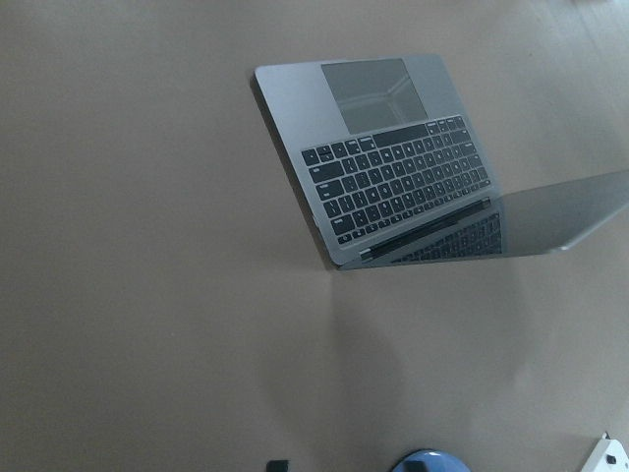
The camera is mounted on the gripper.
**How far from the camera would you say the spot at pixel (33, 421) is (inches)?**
11.1 in

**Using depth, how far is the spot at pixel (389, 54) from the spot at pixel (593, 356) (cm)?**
49.8 cm

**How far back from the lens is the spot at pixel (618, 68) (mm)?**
1005 mm

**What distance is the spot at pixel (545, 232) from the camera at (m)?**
0.318 m

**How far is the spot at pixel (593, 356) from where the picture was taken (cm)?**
63.8 cm

